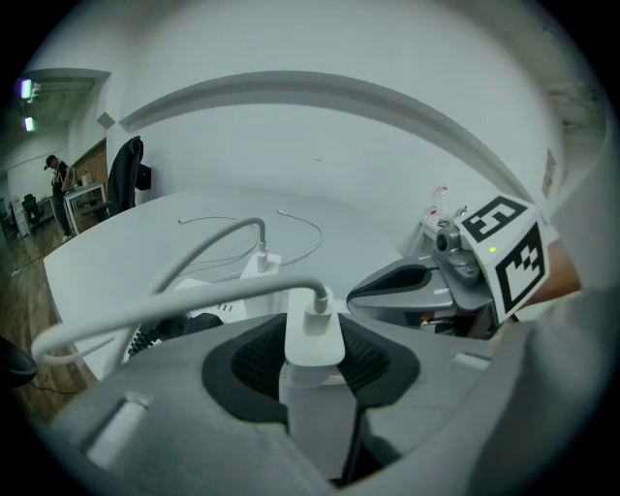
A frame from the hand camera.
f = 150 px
estimated depth of the white rectangular charger block near (312, 329): 9 centimetres
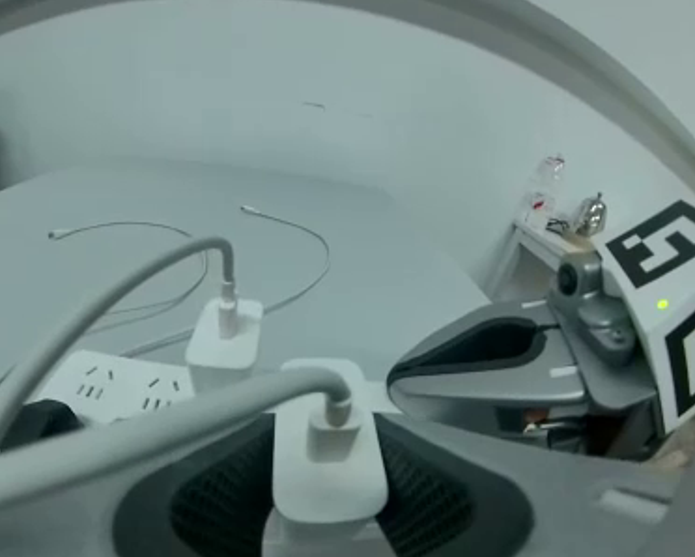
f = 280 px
estimated depth of the point at (468, 163): 99 centimetres
